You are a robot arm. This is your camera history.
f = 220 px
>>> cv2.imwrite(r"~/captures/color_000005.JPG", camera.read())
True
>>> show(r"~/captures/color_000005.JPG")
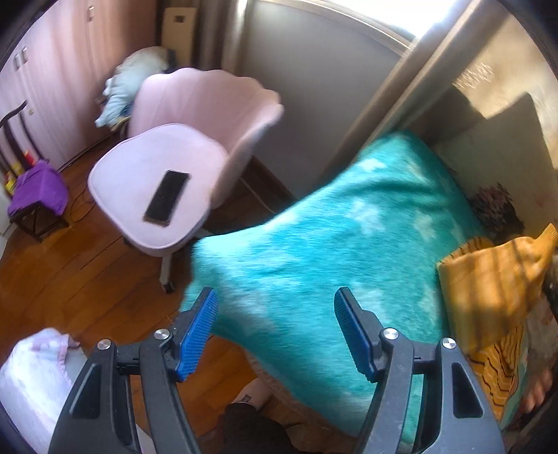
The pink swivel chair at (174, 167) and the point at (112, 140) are 101.1 centimeters apart.
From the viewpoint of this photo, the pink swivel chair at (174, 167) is 54.9 centimeters away.
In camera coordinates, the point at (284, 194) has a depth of 106.4 centimeters.
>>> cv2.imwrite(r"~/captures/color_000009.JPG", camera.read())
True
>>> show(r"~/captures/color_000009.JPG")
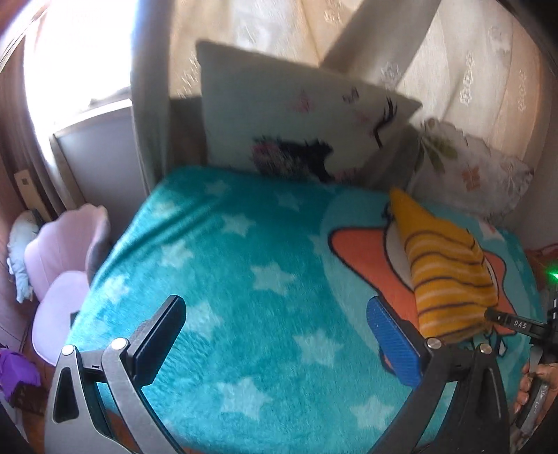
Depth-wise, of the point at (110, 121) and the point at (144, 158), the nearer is the point at (144, 158).
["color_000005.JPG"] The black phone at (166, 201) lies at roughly 50.2 centimeters from the camera.
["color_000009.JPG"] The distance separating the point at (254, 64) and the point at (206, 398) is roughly 43.0 centimeters.
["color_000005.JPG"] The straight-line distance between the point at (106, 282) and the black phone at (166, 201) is 63.8 centimeters.
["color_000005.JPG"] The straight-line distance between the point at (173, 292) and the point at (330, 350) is 82.9 centimeters.
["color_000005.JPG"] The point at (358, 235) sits 22.1 centimeters from the camera.
